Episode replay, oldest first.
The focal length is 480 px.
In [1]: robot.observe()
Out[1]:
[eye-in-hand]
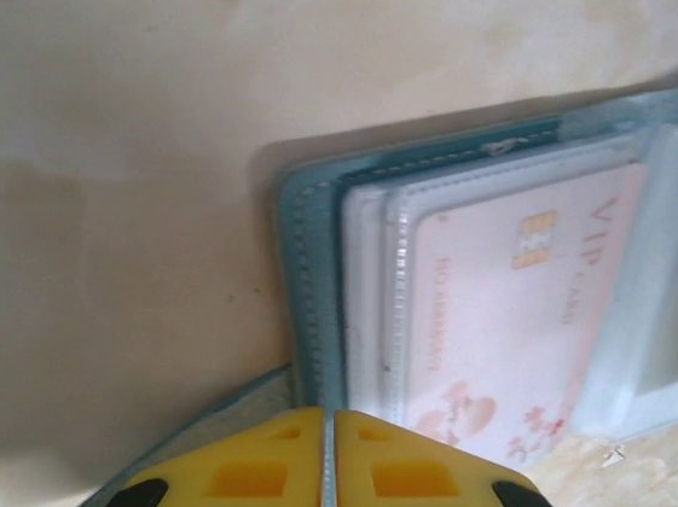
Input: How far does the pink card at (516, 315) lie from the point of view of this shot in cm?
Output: 10.1
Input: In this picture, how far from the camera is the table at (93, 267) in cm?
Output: 7.0
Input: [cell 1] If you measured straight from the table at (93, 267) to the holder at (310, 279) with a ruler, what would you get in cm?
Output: 3.4
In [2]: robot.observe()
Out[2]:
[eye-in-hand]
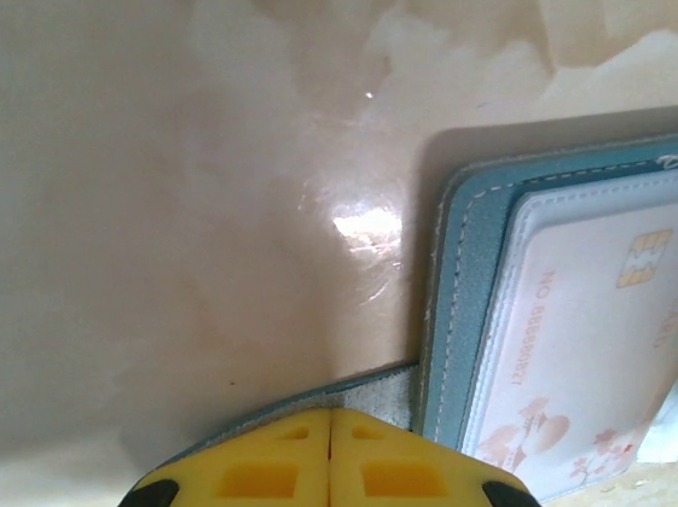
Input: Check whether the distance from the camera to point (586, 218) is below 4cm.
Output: no
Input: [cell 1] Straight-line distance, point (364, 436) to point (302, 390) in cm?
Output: 2.0
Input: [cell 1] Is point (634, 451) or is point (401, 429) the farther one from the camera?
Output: point (634, 451)
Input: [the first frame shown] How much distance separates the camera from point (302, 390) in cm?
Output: 9.5
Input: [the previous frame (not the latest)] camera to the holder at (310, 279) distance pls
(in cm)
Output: 8.2
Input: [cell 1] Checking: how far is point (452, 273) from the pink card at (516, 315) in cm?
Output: 2.3
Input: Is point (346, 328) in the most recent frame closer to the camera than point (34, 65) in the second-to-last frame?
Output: no
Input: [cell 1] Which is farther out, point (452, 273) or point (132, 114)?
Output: point (452, 273)
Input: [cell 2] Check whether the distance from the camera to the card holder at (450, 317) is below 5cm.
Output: no
